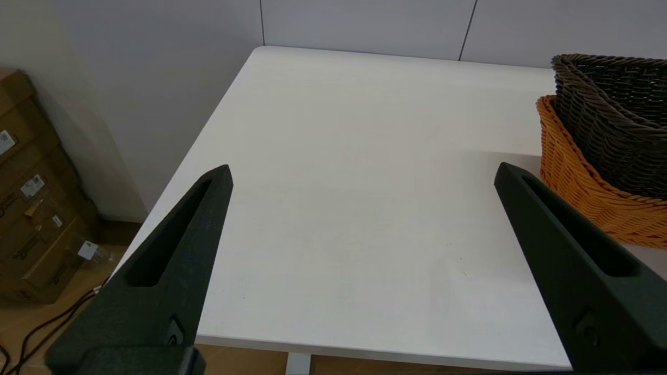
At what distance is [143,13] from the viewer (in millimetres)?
672

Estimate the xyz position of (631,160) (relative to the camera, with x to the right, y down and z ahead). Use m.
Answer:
(0.261, -0.024, 0.297)

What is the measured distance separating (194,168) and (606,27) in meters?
0.763

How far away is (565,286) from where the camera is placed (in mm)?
83

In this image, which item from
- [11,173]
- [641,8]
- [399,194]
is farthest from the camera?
[11,173]

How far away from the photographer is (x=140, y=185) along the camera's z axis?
1.004 m

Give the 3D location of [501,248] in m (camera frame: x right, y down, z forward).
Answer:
(0.174, 0.063, 0.357)

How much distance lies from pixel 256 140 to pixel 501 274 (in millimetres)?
332

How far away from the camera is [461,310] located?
0.999 feet

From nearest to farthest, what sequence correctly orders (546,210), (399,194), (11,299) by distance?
(546,210) → (399,194) → (11,299)

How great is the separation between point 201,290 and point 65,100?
97.2cm

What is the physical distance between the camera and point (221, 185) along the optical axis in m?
0.108

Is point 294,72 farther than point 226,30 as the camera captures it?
No

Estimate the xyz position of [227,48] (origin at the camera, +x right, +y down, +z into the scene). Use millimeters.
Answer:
(-211, -278, 709)

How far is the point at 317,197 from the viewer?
39.8cm

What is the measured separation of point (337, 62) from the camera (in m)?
0.666

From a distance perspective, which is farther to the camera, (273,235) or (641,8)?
(641,8)

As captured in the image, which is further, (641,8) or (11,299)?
(11,299)

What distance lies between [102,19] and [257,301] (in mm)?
684

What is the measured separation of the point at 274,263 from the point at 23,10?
2.514ft

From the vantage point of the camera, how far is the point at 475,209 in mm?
397

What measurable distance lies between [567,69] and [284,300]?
375mm

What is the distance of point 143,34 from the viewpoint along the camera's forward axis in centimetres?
69.9
